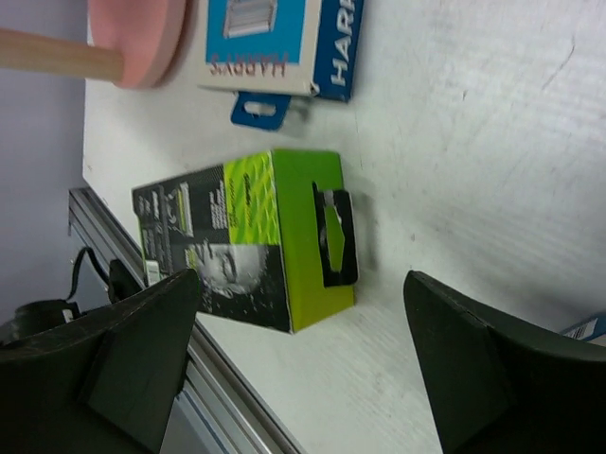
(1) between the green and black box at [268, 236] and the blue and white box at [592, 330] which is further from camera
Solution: Probably the green and black box.
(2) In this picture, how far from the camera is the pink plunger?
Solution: Roughly 337 mm.
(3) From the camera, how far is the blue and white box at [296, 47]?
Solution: 199 mm or so.
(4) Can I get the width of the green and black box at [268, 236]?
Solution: About 95 mm.
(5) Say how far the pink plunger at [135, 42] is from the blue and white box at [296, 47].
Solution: They're about 216 mm apart.
